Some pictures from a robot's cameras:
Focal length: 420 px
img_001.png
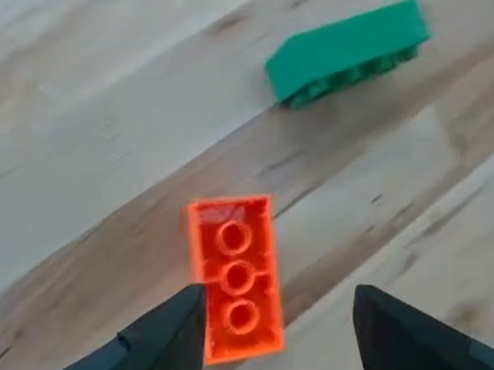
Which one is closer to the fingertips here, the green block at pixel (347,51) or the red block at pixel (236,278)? red block
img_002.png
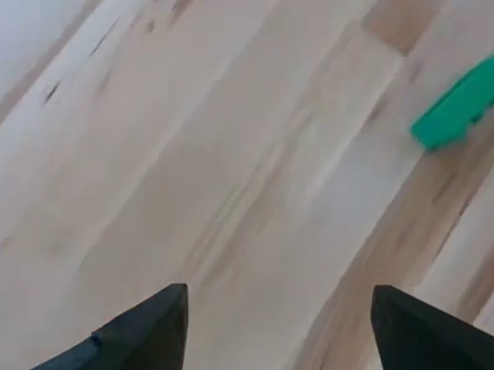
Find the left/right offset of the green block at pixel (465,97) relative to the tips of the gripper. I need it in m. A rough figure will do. 0.12 to the right
